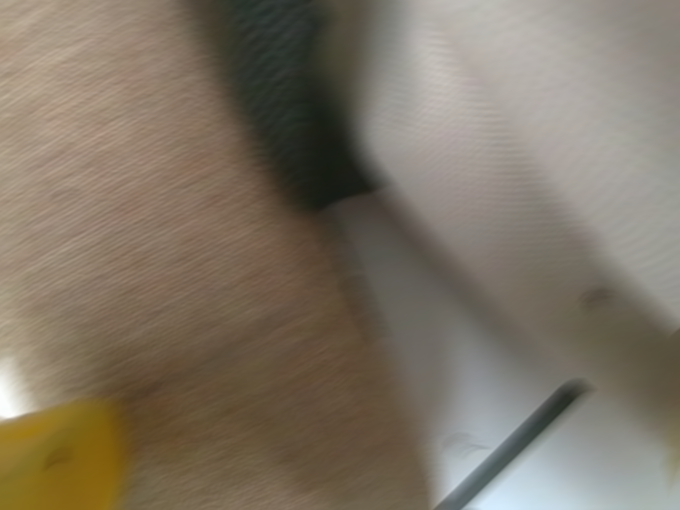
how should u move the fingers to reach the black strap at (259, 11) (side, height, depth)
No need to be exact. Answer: 2 cm to the left / 6 cm up / 2 cm forward
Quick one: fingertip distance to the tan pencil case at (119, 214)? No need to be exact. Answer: 5 cm
